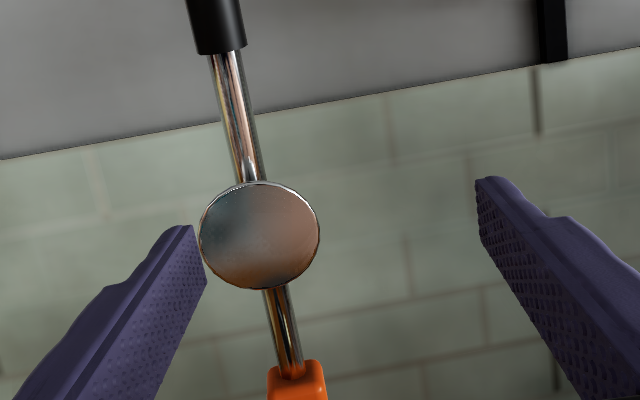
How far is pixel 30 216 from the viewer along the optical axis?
572mm

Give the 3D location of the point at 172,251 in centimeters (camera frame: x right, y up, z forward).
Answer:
(-4.7, -1.6, 18.4)

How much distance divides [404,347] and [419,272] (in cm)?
8.9

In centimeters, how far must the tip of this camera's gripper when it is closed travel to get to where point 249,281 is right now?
16.8

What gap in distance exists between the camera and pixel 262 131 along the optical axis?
1.870 ft

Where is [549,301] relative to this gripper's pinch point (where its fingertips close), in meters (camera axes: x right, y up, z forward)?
(0.048, -0.012, -0.073)

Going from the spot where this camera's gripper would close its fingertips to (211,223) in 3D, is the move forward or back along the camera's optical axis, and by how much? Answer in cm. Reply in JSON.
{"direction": "forward", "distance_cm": 13.7}

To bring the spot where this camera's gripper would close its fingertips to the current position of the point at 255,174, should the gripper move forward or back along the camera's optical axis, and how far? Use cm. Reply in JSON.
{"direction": "forward", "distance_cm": 15.3}

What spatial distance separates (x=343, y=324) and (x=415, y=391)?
0.120 m

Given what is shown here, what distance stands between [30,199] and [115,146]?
10.0 centimetres

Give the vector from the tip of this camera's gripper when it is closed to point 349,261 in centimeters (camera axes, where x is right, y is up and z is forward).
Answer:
(2.5, -5.3, 40.2)

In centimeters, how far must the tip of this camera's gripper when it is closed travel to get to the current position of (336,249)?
40.0

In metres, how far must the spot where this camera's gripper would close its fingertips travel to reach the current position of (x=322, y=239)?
0.395

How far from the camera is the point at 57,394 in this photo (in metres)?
0.116

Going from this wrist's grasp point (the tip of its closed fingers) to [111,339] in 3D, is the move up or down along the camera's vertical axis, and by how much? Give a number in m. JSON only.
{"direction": "down", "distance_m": 0.021}

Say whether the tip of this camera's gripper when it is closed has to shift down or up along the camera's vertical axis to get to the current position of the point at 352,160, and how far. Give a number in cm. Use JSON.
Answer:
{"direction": "up", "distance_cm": 5.2}

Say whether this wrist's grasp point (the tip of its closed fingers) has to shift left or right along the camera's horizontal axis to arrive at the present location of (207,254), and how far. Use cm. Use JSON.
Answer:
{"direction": "left", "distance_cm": 7.5}

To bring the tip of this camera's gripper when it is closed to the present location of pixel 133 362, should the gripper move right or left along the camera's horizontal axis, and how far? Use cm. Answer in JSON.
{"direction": "left", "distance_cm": 5.2}

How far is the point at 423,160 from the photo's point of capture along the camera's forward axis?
0.590 metres

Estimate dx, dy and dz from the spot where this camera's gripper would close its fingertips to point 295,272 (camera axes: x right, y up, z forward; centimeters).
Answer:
(-2.1, -3.4, 15.6)
